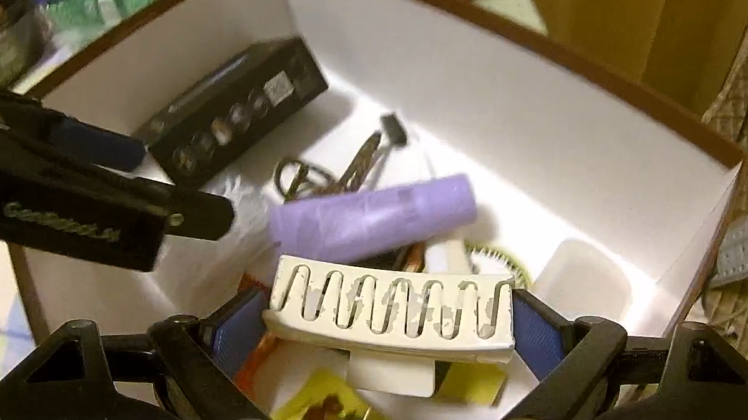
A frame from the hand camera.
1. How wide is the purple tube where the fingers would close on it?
about 3.4 cm
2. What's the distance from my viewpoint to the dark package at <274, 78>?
about 29.5 cm
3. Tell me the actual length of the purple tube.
about 11.2 cm
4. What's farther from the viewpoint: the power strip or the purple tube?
the power strip
